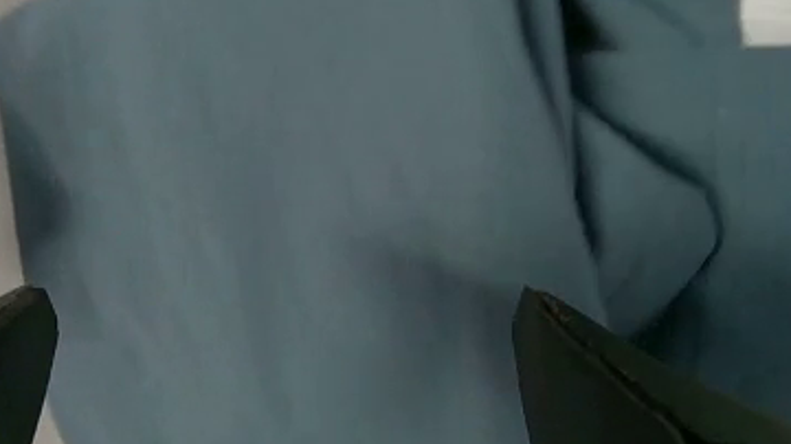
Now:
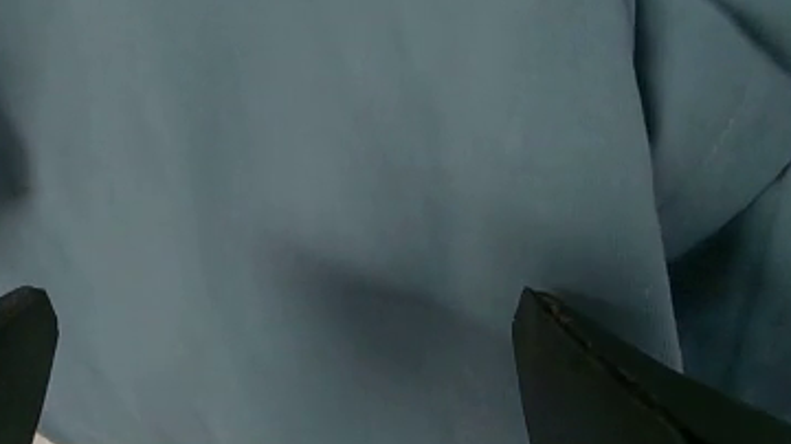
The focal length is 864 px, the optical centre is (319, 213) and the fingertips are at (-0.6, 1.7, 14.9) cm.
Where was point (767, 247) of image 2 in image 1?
[701, 322]
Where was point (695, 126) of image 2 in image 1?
[630, 235]
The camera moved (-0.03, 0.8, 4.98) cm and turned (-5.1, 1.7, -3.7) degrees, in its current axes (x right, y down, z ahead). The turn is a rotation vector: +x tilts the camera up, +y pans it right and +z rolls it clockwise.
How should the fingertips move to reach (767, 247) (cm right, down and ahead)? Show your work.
Match in image 1: (701, 322)
Lens distortion: small
Without the rotation = (701, 322) rotated by (5.1, -1.7, 3.7) degrees = (663, 267)
Parallax in x = 663 - 767 = -104 px
Pixels from centre = 663 - 319 = 344 px
Depth = (focal length · move right - pixels from centre · move ahead) / parallax = (864 · (-0.03) - 344 · 4.98) / (-104) = (-25.92 - 1713.12) / (-104) = -1739.04 / (-104) = 16.7 cm
Right of the camera = (x - centre x) · depth / focal length = (767 - 319) · 16.7 / 864 = 8.7 cm
Down from the camera = (y - centre y) · depth / focal length = (247 - 213) · 16.7 / 864 = 0.7 cm
From the fingertips = (right, down, depth) - fingertips = (8.7, 0.7, 16.7) - (-0.6, 1.7, 14.9) = (9.3, -1.0, 1.8) cm
If I closed now, would that point be between the fingertips? no
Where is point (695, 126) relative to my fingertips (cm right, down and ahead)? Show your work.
Match in image 1: (630, 235)
Lens distortion: small
Without the rotation = (630, 235) rotated by (5.1, -1.7, 3.7) degrees = (602, 177)
Parallax in x = 602 - 695 = -93 px
Pixels from centre = 602 - 319 = 283 px
Depth = (focal length · move right - pixels from centre · move ahead) / parallax = (864 · (-0.03) - 283 · 4.98) / (-93) = (-25.92 - 1409.34) / (-93) = -1435.26 / (-93) = 15.4 cm
Right of the camera = (x - centre x) · depth / focal length = (695 - 319) · 15.4 / 864 = 6.7 cm
Down from the camera = (y - centre y) · depth / focal length = (126 - 213) · 15.4 / 864 = -1.6 cm
From the fingertips = (right, down, depth) - fingertips = (6.7, -1.6, 15.4) - (-0.6, 1.7, 14.9) = (7.3, -3.3, 0.5) cm
If I closed now, would that point be between the fingertips? no
